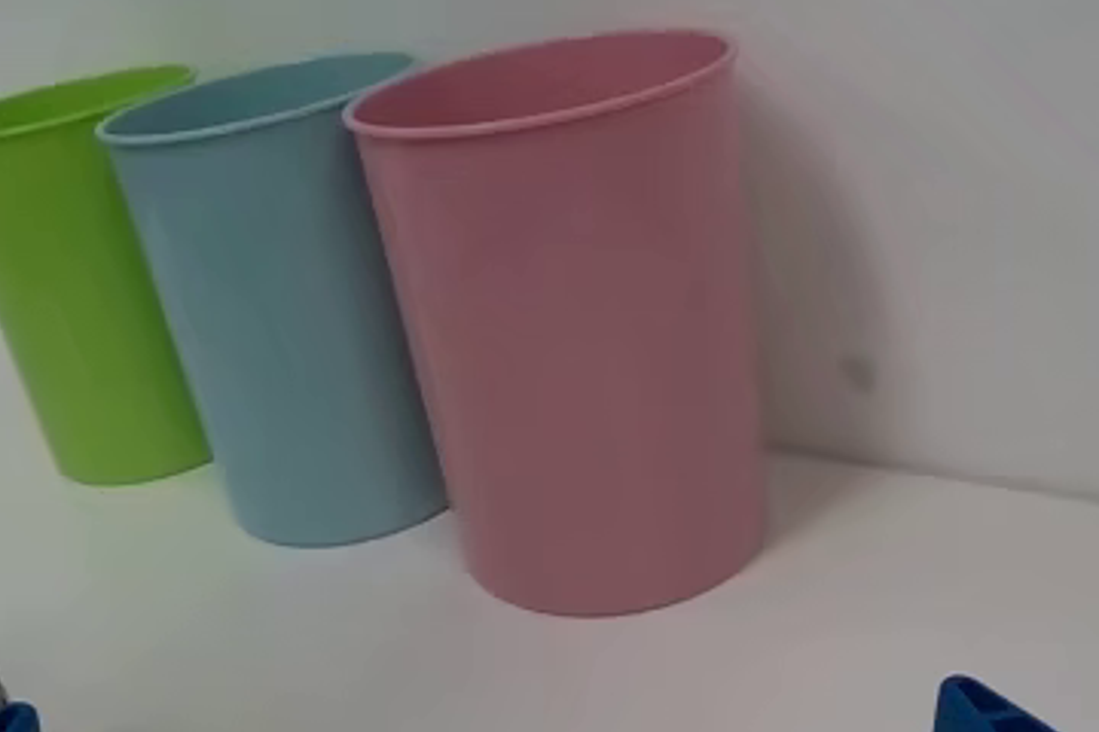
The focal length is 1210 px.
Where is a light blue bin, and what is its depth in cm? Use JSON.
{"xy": [264, 245], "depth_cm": 54.5}
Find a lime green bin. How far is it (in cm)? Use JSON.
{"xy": [44, 218], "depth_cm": 65.6}
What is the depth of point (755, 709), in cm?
45.3
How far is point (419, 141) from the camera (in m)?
0.439
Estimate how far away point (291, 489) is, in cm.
60.8
